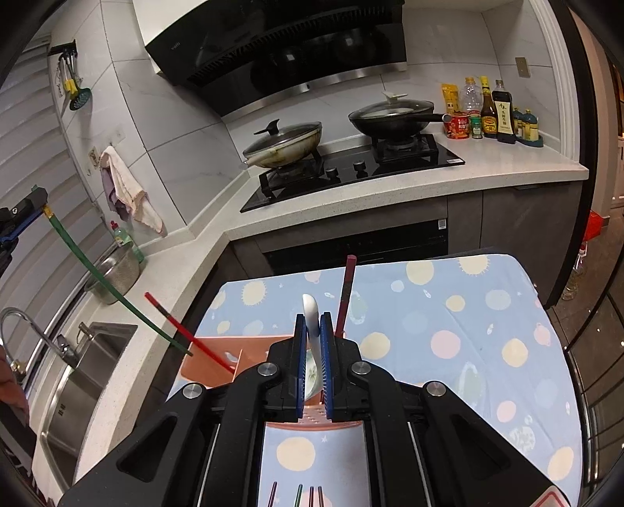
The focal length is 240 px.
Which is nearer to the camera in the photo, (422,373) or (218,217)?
(422,373)

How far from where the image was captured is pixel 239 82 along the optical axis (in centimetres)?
77.6

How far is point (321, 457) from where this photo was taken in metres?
0.230

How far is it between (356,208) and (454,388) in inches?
19.50

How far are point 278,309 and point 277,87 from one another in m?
0.930

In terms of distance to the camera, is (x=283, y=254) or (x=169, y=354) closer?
(x=169, y=354)

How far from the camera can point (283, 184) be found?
0.847 m

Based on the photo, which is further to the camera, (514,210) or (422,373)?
(514,210)

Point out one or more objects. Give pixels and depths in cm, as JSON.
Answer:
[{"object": "white spoon", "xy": [312, 323], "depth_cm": 12.2}, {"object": "dotted worktop cloth", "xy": [448, 331], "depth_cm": 31.1}]

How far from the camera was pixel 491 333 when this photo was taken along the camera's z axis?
277mm

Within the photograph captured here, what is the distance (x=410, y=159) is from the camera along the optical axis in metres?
0.703

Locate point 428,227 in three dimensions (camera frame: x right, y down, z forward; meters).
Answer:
(0.334, -0.102, 0.644)

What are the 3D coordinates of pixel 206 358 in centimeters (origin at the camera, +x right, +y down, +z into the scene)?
(-13.2, 11.9, 26.2)

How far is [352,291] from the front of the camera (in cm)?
43.5

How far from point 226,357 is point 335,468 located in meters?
0.200

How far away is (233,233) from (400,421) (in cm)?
74.6

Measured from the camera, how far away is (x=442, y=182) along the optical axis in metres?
0.541

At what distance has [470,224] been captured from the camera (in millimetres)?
610
